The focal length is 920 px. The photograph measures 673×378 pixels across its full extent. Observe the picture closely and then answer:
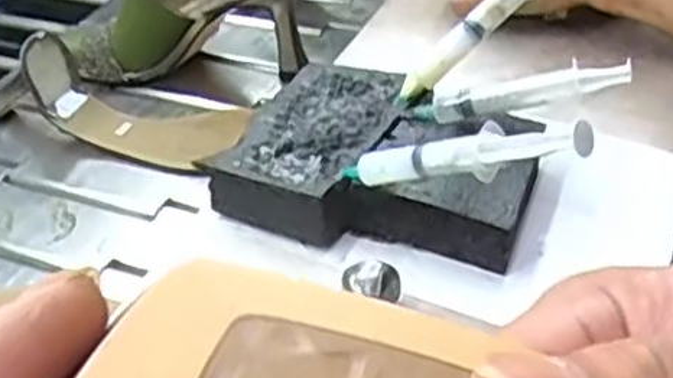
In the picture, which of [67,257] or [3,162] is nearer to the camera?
[67,257]

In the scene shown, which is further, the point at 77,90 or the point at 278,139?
the point at 77,90

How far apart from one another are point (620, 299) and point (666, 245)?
38.2 centimetres

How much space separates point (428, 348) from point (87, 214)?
0.490m

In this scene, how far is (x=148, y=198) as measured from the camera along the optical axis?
0.624 metres

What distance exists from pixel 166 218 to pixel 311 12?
313 millimetres

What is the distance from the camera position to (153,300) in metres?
0.138

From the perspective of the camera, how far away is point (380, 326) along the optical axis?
0.532ft

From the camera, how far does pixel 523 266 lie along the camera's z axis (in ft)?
1.522

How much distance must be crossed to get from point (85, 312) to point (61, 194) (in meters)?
0.532

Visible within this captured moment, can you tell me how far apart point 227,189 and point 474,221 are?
13.5cm

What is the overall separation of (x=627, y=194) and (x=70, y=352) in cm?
47.8

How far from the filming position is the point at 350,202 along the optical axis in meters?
0.484

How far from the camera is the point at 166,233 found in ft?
1.915

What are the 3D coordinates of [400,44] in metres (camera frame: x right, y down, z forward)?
(0.046, -0.104, 0.660)

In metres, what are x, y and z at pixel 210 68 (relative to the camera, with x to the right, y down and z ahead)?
(-0.105, -0.100, 0.772)

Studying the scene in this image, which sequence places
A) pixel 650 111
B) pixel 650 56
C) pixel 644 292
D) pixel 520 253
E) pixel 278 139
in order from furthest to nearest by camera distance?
pixel 650 56
pixel 650 111
pixel 278 139
pixel 520 253
pixel 644 292

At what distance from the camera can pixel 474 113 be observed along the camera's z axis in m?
0.506

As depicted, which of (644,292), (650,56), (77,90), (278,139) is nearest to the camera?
(644,292)

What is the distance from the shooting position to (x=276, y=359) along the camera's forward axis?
141 mm

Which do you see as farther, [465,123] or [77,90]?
[77,90]

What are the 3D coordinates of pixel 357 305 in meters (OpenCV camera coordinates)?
(0.004, 0.021, 0.164)

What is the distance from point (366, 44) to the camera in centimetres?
68.4
